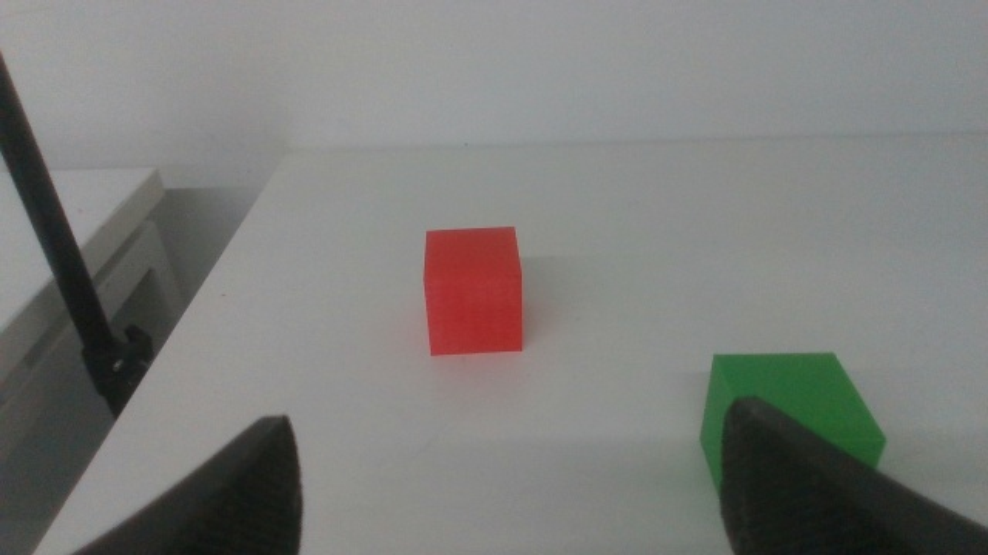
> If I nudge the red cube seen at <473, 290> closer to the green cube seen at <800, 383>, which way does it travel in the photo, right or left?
right
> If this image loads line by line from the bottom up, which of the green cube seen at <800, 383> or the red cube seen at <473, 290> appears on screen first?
the green cube
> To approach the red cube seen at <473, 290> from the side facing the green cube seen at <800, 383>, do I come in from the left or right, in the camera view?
right
